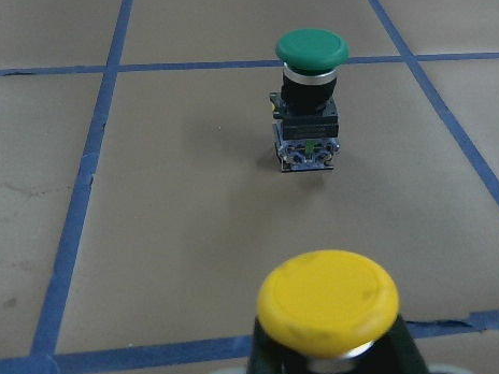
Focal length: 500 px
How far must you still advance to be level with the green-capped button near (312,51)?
4 inches
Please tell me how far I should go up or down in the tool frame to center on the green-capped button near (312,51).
up: 4 inches
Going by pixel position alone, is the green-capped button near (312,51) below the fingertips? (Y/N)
N
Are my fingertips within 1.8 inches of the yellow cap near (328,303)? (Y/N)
Y
